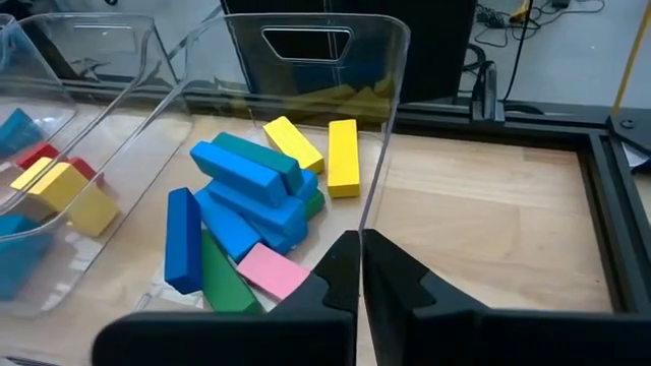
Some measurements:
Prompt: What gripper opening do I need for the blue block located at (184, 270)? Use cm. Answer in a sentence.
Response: The true width of the blue block located at (184, 270) is 2.1 cm.

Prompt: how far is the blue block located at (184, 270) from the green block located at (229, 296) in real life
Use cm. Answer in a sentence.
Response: A string stretched from the green block located at (229, 296) to the blue block located at (184, 270) would measure 3.1 cm.

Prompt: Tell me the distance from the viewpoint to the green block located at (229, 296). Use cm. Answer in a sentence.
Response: The green block located at (229, 296) appears at a camera distance of 20.2 cm.

